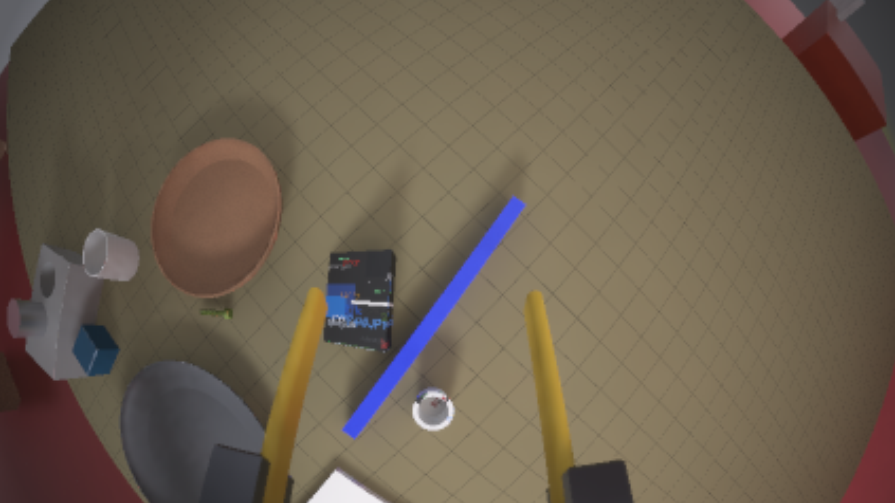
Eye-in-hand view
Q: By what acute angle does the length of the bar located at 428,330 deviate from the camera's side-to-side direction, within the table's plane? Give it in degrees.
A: 54
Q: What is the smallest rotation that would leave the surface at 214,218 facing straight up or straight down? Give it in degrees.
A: 0
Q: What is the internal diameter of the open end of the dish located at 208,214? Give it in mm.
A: 138
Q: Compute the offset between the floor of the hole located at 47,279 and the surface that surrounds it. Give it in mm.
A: 21
